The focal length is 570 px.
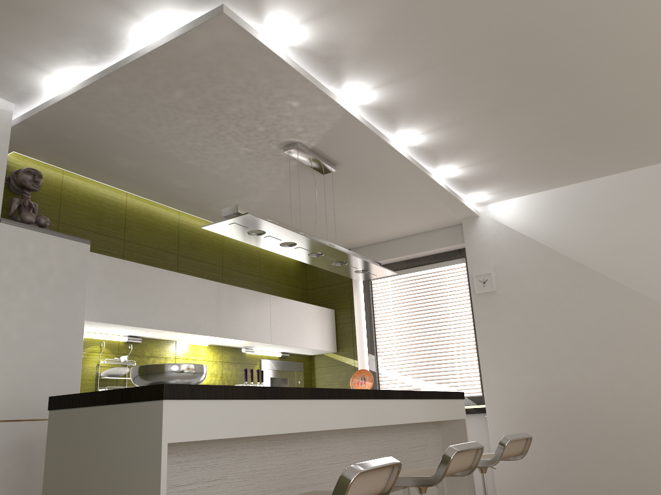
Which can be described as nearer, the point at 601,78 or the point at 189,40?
the point at 189,40

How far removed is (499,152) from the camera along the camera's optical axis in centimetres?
409

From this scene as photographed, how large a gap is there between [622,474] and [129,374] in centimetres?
359

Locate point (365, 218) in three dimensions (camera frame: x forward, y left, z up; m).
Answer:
(5.05, -0.31, 0.25)

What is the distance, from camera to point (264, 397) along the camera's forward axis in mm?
2386

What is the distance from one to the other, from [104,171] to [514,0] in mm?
2732

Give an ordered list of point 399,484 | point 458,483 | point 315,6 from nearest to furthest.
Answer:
point 399,484 < point 315,6 < point 458,483

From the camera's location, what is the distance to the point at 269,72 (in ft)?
9.40

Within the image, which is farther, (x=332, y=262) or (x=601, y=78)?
(x=332, y=262)

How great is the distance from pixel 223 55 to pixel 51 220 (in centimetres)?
182

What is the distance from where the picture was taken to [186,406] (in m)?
2.02

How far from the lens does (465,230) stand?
5179 mm

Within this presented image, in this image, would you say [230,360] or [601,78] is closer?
[601,78]

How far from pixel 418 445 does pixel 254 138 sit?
2368 mm

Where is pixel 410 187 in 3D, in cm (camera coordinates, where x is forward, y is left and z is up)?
(441, -61, 46)

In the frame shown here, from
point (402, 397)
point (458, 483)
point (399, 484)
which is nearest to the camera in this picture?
point (399, 484)

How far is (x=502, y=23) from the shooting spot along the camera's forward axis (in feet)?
8.96

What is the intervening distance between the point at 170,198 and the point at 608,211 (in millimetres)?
3441

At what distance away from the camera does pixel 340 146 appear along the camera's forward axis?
3686 millimetres

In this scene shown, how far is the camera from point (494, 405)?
471 centimetres

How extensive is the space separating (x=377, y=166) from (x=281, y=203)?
0.95m

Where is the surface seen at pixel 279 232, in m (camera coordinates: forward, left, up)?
(3.14, 0.28, 0.08)

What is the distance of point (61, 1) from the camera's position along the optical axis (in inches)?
96.1
